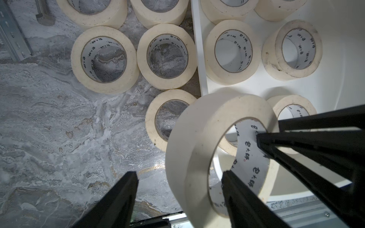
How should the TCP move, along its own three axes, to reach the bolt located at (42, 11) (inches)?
left: 10.2, up: 5.1, forward: 8.9
